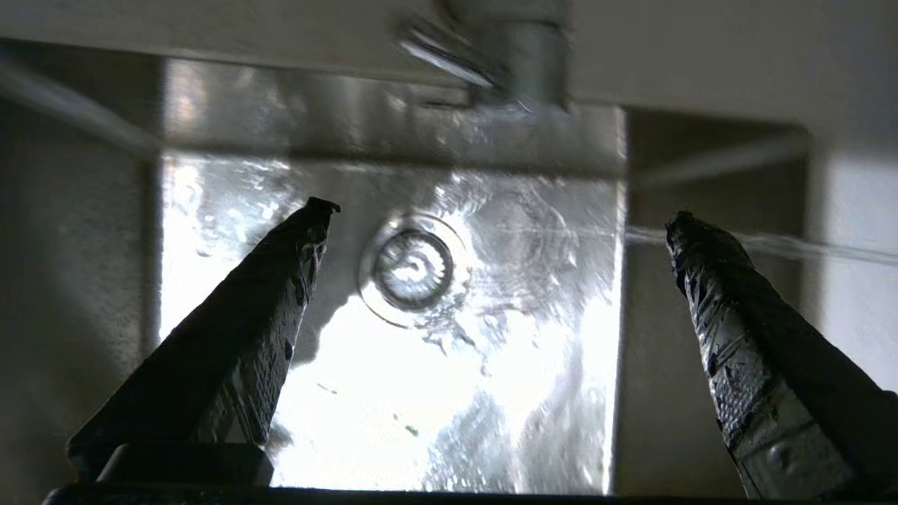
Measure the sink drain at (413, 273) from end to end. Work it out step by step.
True span: about 11.6 cm
Edges: (383, 319), (447, 225)
Span in pixels = sqrt((447 - 383)^2 + (319 - 225)^2) = 114 px
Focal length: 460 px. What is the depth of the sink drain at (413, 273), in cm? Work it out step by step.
Distance = focal length * true span / span in pixels = 460 * 11.6 / 114 = 46.8 cm
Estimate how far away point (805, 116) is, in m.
0.32
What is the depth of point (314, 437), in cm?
46.0
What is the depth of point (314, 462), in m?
0.46
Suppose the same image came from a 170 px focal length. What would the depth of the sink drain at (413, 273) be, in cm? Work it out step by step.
Distance = focal length * true span / span in pixels = 170 * 11.6 / 114 = 17.3 cm
